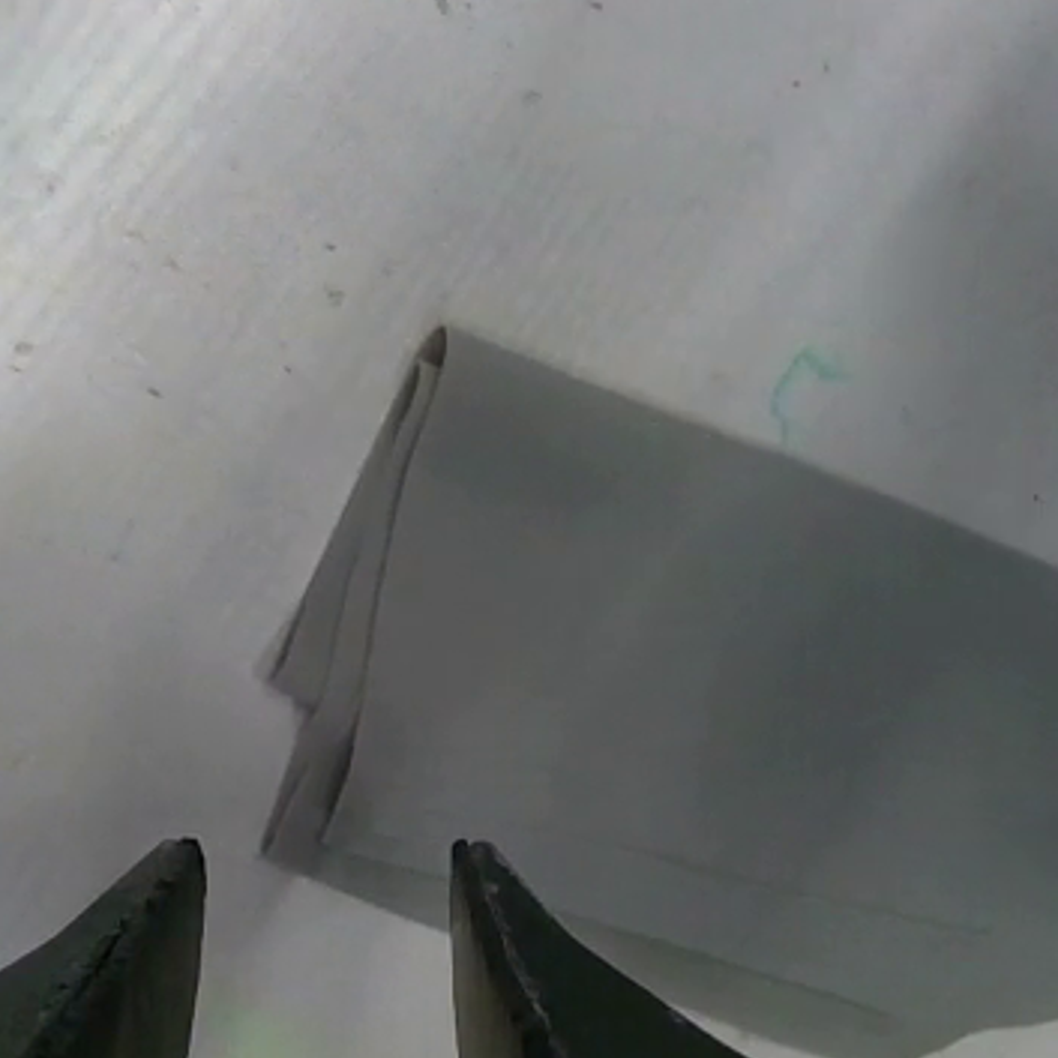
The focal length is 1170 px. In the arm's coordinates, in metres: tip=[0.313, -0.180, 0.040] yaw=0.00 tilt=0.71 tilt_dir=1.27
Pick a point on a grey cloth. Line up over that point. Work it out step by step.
Grey cloth: at (885, 786)
Spot straight below the gripper: (286, 788)
Offset right in the picture: about 0.110 m
Offset up in the picture: about -0.008 m
Picture right, in the arm's axes = (cos(yaw), sin(yaw)) = (cos(0.00), sin(0.00)) = (1.000, 0.000)
Picture up, in the arm's axes = (-sin(yaw), cos(yaw)) = (0.000, 1.000)
Move = offset right * picture right + offset up * picture up = 0.110 * (1.000, 0.000) + (-0.008) * (0.000, 1.000) = (0.110, -0.008) m
New position = tip + move = (0.313, -0.180) + (0.110, -0.008) = (0.423, -0.188) m
Distance to move = sqrt(0.110^2 + (-0.008)^2) = 0.110 m
Lined up to begin with (within 0.02 m)? 0.110 >= 0.02, so no
